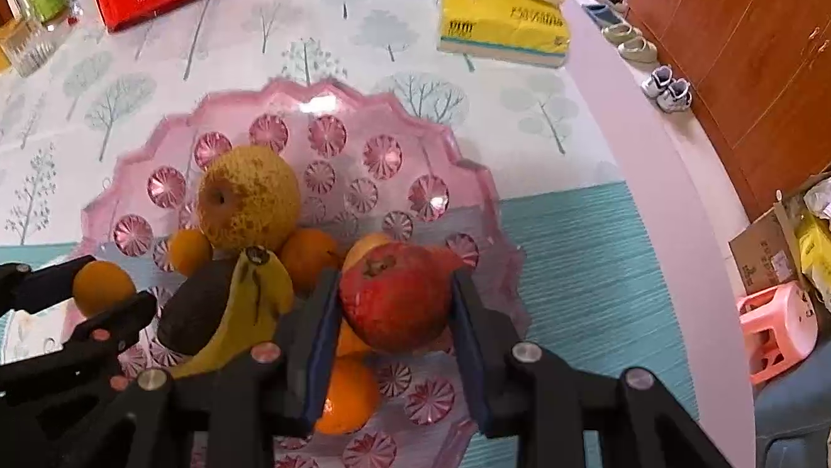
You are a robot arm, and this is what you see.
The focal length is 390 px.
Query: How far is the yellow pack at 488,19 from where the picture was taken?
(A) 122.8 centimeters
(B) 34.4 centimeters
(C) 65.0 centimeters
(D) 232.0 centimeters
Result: B
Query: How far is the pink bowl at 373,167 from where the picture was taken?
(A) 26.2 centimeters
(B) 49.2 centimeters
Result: A
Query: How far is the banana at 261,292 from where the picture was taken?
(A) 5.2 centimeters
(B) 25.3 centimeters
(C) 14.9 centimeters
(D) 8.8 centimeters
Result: C
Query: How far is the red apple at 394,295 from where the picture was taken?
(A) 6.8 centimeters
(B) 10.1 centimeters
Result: B
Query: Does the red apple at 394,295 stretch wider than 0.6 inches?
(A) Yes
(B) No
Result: A
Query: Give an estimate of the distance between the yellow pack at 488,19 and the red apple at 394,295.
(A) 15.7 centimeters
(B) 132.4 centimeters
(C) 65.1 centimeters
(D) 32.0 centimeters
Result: D
